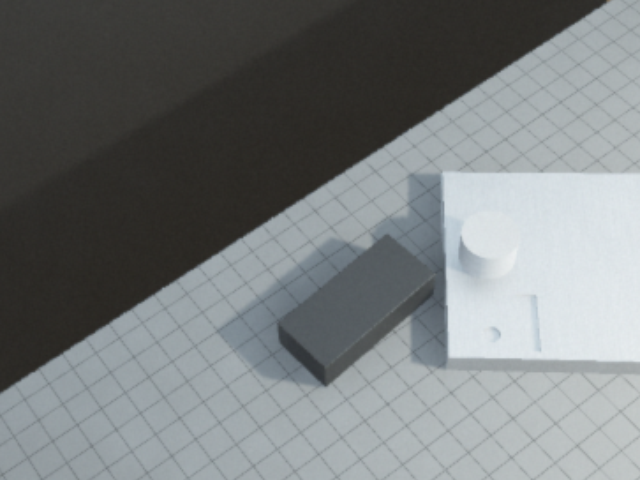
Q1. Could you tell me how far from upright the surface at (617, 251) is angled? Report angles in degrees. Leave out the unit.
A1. 90

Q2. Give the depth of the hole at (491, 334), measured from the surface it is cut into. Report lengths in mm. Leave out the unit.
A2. 4

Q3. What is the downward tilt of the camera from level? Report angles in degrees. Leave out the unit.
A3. 57

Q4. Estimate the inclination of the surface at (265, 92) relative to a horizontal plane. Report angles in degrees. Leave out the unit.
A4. 90

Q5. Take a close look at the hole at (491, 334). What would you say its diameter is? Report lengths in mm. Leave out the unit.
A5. 13

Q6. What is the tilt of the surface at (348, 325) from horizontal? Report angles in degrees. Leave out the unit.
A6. 0

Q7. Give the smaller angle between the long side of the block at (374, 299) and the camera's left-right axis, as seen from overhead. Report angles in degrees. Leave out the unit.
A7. 43

